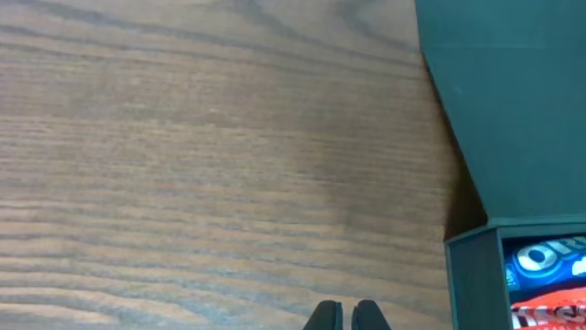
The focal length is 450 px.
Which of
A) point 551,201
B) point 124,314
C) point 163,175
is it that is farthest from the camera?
point 163,175

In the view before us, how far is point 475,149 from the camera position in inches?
11.34

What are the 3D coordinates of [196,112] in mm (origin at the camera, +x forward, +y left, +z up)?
(351, 72, 40)

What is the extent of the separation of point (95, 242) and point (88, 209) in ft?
0.079

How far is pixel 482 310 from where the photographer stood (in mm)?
266

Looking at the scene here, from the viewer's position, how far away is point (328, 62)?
14.38 inches

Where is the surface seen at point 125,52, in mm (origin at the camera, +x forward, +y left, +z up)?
(364, 129, 87)

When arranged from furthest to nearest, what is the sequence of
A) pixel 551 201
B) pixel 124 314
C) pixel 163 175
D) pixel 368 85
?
pixel 368 85
pixel 163 175
pixel 124 314
pixel 551 201

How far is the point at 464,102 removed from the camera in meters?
0.325

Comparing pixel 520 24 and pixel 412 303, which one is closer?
pixel 412 303

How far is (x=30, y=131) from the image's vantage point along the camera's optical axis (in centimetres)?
34.5

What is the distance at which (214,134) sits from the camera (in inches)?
13.65

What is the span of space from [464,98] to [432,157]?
52mm

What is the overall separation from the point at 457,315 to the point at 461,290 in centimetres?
2.2

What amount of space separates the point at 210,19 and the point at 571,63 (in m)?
0.310

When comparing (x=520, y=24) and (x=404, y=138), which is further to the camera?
(x=520, y=24)

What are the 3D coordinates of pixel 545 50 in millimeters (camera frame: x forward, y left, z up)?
(371, -224, 102)

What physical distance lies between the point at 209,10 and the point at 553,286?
330 mm

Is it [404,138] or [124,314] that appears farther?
[404,138]

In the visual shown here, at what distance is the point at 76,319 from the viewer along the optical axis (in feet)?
1.017

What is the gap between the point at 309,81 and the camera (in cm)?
36.0

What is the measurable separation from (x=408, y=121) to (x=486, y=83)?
7.0cm

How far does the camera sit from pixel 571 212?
0.250 meters
